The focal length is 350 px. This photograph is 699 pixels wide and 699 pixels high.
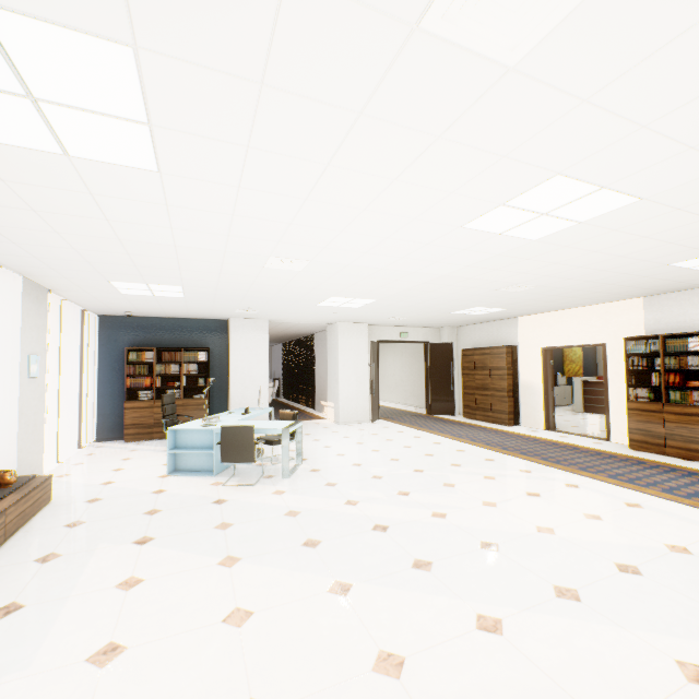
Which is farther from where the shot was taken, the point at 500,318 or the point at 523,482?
the point at 500,318

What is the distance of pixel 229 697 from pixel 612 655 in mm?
2155

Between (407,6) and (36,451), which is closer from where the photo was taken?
(407,6)

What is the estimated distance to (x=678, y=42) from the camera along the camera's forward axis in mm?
1427

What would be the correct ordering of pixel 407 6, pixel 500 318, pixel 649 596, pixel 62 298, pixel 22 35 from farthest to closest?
pixel 500 318, pixel 62 298, pixel 649 596, pixel 22 35, pixel 407 6

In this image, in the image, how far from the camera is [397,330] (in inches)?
456

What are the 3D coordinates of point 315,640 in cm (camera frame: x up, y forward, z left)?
(-181, 217, 21)

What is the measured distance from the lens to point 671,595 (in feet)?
8.34

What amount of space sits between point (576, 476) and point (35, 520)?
23.2 ft

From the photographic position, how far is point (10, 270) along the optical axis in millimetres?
4457

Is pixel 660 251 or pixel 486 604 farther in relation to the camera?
pixel 660 251

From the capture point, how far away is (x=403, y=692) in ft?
5.96

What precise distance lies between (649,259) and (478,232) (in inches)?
107

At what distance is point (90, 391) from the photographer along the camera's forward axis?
829cm

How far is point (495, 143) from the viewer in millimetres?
2068

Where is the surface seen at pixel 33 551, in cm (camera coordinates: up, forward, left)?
(-190, 329, 298)

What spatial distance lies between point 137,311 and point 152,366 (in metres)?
1.48

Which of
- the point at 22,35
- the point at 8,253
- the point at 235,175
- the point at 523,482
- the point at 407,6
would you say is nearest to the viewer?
the point at 407,6

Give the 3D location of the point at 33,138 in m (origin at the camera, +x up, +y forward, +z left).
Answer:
(1.19, 1.96, 1.78)

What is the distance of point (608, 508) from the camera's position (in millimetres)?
4082

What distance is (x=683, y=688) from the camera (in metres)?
1.82

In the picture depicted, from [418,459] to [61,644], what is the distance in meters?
5.15

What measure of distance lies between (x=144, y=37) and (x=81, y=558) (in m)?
3.93
